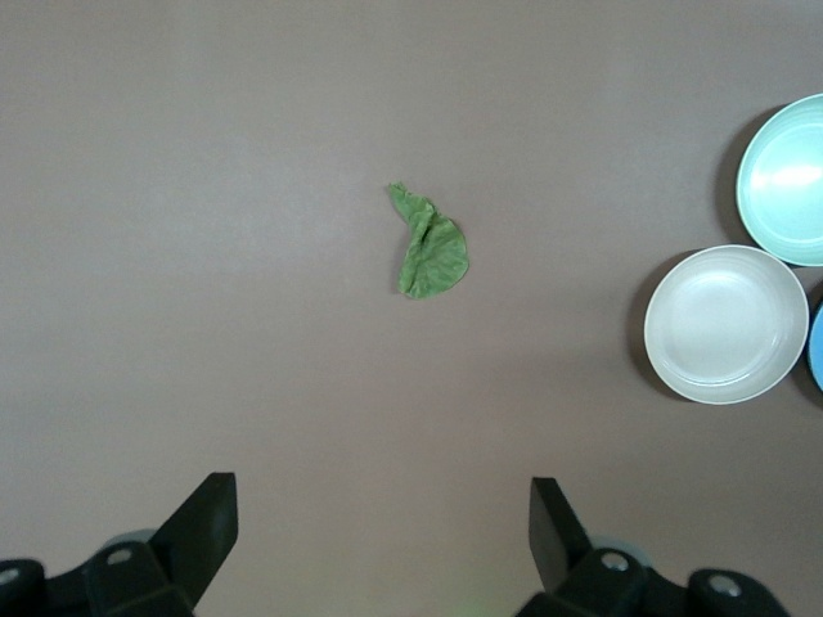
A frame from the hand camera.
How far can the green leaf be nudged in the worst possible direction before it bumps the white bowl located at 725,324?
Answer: About 23 centimeters
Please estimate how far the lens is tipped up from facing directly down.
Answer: About 8°
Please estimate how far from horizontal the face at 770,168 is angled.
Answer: About 2°
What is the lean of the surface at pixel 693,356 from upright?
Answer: About 88°
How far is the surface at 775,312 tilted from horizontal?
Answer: About 20°
